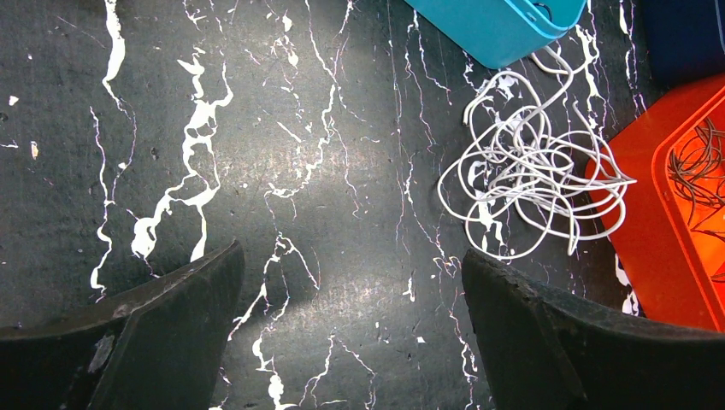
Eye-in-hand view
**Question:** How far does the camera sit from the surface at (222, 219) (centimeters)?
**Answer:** 20.4

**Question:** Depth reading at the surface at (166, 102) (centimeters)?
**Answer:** 19.6

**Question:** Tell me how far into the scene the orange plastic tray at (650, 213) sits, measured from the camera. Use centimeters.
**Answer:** 27.6

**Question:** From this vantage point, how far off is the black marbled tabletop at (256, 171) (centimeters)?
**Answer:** 21.2

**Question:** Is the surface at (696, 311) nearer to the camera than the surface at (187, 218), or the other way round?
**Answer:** surface at (187, 218)

